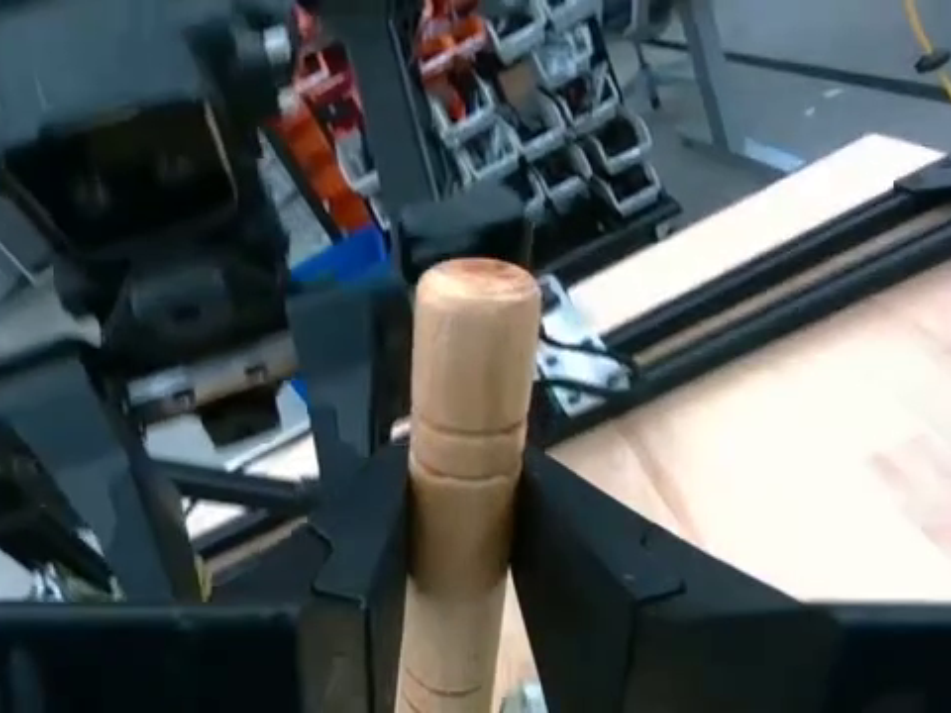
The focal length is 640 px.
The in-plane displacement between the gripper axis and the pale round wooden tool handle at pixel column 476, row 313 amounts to 0.000 metres right and 0.033 metres up.
